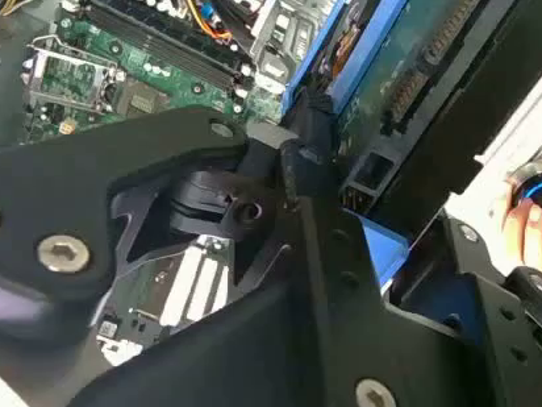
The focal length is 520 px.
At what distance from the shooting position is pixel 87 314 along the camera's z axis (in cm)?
6.7

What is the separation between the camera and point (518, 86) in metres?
0.098

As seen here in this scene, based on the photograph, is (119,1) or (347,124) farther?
(119,1)

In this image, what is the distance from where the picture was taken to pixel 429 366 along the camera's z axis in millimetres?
79

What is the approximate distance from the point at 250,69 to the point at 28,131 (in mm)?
228

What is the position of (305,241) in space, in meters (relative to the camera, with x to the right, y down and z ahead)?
(0.006, 0.006, 0.085)

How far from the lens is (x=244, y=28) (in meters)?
0.366

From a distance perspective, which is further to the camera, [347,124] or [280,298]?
[347,124]

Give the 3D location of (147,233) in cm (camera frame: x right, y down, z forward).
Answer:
(-2.4, 0.6, 10.5)

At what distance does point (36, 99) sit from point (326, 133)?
0.420 m

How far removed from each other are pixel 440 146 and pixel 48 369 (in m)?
0.082

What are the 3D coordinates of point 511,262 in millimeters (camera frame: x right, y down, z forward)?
(224, 56, 472)

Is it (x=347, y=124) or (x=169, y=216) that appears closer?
(x=169, y=216)

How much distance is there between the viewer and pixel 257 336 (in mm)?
74

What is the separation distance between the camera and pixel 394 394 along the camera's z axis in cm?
6.5

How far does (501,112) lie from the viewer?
0.101 metres

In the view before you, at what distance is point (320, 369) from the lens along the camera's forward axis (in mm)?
65

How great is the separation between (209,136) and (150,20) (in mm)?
340

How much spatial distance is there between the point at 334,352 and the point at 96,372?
1.17 inches

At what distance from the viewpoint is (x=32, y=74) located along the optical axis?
444 mm

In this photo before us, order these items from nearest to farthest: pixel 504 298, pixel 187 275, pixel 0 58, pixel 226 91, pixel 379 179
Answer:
pixel 504 298 < pixel 379 179 < pixel 0 58 < pixel 226 91 < pixel 187 275

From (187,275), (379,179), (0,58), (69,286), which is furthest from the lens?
(187,275)
